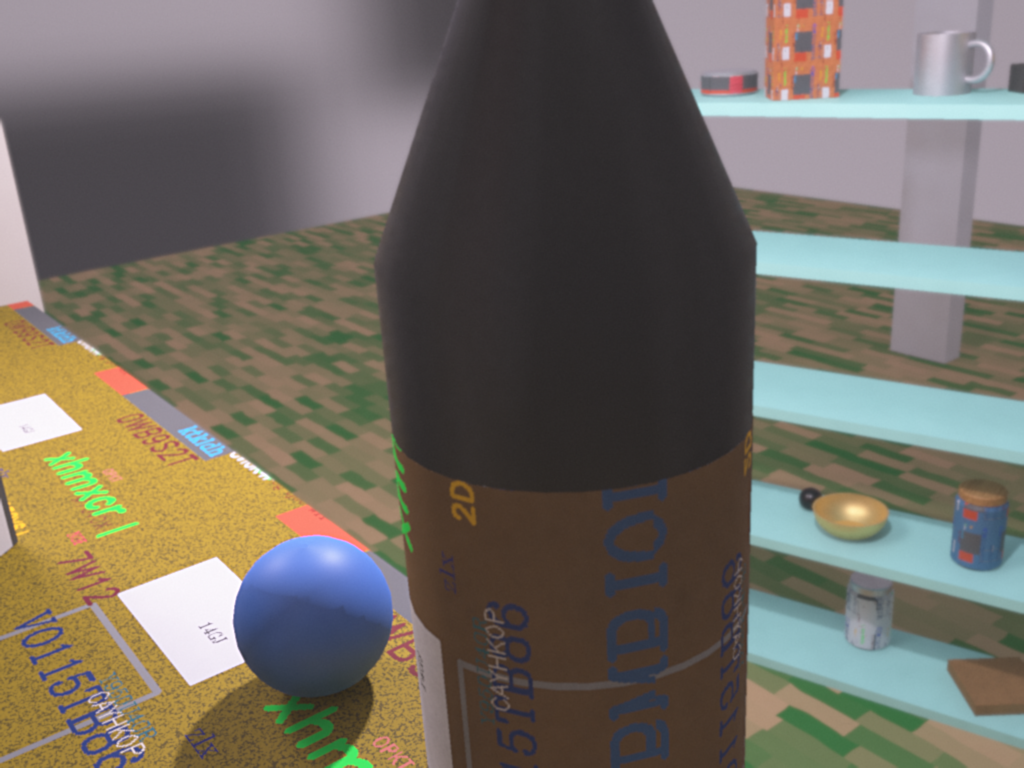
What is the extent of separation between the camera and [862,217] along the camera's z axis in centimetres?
488.8

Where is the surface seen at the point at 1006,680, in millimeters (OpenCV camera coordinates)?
(772, 463, 1619)

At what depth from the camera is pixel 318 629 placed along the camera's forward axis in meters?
0.347

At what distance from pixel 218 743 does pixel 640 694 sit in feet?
0.681

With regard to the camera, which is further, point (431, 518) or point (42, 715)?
point (42, 715)

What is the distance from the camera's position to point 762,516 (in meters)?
1.736

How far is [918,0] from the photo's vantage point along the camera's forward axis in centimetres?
279.9

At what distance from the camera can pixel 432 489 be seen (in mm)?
199

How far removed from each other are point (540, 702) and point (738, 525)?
0.052 metres

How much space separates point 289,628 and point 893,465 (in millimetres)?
2300

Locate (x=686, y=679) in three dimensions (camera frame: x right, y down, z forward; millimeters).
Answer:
(35, 59, 206)

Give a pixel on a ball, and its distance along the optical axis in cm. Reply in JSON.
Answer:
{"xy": [312, 616], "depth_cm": 34.7}

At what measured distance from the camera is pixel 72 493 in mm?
550

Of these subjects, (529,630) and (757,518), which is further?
(757,518)

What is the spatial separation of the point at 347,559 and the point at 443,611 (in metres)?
0.161

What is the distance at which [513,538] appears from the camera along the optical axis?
0.627 ft

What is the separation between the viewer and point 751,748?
156.7cm

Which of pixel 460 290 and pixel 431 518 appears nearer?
pixel 460 290
